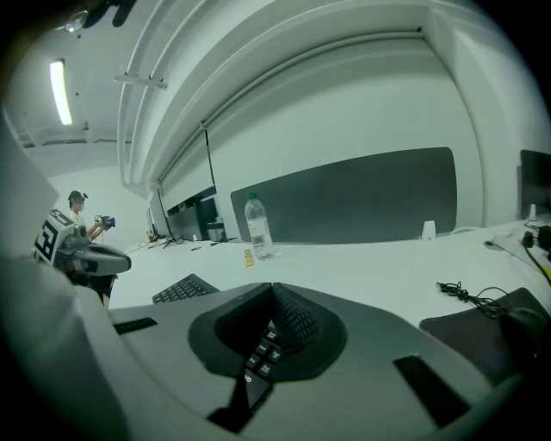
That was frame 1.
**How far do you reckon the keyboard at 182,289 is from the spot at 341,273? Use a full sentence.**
The direct distance between the keyboard at 182,289 and the spot at 341,273 works out to 38.4 centimeters.

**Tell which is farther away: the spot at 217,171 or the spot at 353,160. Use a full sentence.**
Between the spot at 217,171 and the spot at 353,160, the one lying at greater depth is the spot at 217,171.

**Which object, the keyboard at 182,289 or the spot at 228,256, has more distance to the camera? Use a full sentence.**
In this photo, of the keyboard at 182,289 and the spot at 228,256, the more distant one is the spot at 228,256.

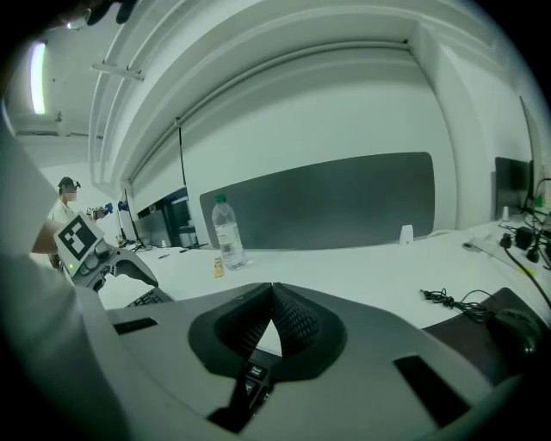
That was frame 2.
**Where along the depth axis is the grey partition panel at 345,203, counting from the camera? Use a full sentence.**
Relative to the camera, the grey partition panel at 345,203 sits at a depth of 32.0 centimeters.

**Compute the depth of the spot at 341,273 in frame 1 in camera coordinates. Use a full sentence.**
Looking through the camera, the spot at 341,273 in frame 1 is about 25.6 centimeters away.

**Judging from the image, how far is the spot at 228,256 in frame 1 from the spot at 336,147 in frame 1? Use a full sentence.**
A straight line from the spot at 228,256 in frame 1 to the spot at 336,147 in frame 1 would be 69.0 centimeters long.

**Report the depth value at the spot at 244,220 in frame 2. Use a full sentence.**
The photo places the spot at 244,220 in frame 2 at a depth of 44.2 centimeters.

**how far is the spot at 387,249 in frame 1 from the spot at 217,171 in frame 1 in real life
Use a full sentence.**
Measured in 3D, the distance from the spot at 217,171 in frame 1 to the spot at 387,249 in frame 1 is 118.4 centimeters.

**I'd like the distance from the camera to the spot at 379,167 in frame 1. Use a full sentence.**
From where the picture was taken, the spot at 379,167 in frame 1 is about 27.7 centimeters away.

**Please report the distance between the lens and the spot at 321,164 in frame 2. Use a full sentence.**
Looking through the camera, the spot at 321,164 in frame 2 is about 32.0 centimeters away.

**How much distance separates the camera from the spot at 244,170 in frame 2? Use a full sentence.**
The spot at 244,170 in frame 2 lies at roughly 71.4 centimeters from the camera.

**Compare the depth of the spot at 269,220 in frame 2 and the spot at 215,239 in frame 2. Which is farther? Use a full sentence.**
For the spot at 269,220 in frame 2 versus the spot at 215,239 in frame 2, the deeper object is the spot at 215,239 in frame 2.

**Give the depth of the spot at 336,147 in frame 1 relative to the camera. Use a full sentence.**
The distance from the camera to the spot at 336,147 in frame 1 is 54.8 centimeters.

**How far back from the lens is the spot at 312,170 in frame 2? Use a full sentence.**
From where the picture was taken, the spot at 312,170 in frame 2 is about 33.2 centimeters away.

